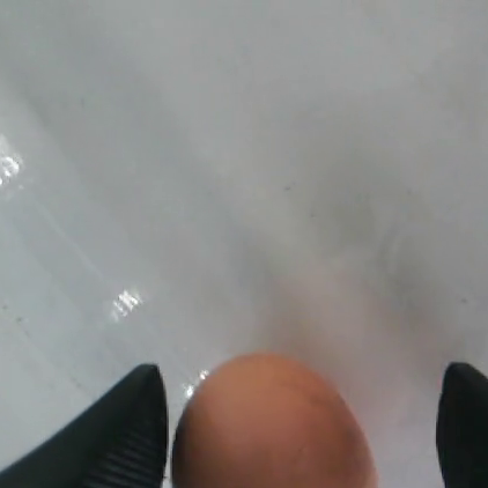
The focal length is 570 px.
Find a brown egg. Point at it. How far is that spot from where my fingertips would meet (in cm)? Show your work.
Where the fingertips would meet: at (303, 405), depth ≈ 12.0 cm
Brown egg: at (275, 477), depth ≈ 10.2 cm
Ahead = object depth − fingertip depth = 10.2 − 12.0 = -1.8 cm
Right of the fingertips ≈ -0.5 cm
Down from the fingertips ≈ 0.8 cm
Distance = √(ahead² + right² + down²) = √((-1.8)² + (-0.5)² + 0.8²) = 2.0 cm
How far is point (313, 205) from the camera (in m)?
0.120
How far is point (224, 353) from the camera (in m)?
0.149
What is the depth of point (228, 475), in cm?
10.3
